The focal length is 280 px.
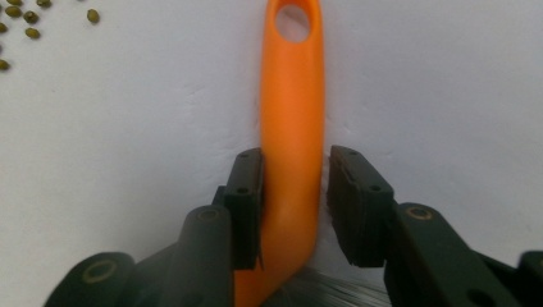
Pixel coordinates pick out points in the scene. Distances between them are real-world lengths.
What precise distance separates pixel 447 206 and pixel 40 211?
158mm

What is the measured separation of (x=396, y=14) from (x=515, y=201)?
0.302 feet

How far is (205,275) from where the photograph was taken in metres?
0.05

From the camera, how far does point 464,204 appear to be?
0.11m

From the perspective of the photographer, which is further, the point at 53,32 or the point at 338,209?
the point at 53,32

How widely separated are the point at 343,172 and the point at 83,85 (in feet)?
0.36

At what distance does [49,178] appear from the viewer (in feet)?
0.35

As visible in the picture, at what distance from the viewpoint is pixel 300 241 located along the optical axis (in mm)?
86

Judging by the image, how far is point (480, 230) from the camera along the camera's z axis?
10.7 cm

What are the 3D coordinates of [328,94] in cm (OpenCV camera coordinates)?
(2.4, -2.5, 11.6)

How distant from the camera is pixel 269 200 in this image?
0.09m

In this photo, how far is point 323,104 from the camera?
10.3 cm

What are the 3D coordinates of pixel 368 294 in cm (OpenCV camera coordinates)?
(3.1, 4.5, 8.8)

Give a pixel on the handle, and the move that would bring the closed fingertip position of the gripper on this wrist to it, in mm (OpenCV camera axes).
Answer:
(291, 128), offset (-2, -16, -23)

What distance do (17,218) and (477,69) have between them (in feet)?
0.64

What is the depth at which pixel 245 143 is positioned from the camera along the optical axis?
0.11 meters

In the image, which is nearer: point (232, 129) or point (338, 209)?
point (338, 209)
